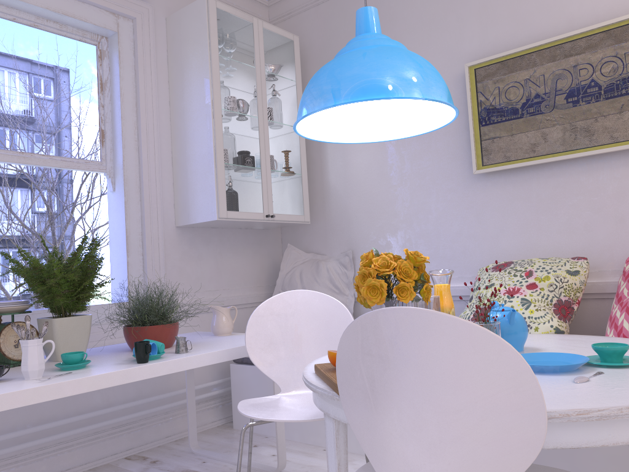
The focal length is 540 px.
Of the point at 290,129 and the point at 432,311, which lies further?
the point at 290,129

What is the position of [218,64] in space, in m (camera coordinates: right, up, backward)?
(-0.56, 1.00, -3.18)

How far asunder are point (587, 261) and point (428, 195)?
1.00 meters

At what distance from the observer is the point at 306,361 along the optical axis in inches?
86.1

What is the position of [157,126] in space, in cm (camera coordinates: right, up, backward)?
(-94, 66, -327)

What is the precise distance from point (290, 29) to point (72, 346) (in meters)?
2.79

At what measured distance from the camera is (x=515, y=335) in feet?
5.45

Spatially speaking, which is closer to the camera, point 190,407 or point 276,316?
point 276,316

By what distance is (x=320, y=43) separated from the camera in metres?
3.83

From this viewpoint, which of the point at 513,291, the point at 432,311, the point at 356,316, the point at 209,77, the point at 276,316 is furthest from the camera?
the point at 356,316

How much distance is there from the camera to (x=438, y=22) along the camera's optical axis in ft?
10.7

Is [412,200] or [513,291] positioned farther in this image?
[412,200]

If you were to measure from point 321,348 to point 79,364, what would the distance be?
0.90 meters

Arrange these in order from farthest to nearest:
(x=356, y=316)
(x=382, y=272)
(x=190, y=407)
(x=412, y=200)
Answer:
(x=356, y=316) > (x=412, y=200) > (x=190, y=407) > (x=382, y=272)

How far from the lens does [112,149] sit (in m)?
3.19

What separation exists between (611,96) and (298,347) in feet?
6.24

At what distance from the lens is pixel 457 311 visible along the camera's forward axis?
3.16 m

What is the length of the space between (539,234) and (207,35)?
7.06ft

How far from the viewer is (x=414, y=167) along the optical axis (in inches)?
132

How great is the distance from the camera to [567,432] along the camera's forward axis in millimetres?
1038

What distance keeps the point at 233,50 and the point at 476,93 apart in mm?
1450

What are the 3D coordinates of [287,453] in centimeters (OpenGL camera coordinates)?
(-14, -110, -276)

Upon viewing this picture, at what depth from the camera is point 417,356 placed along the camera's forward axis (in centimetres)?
99
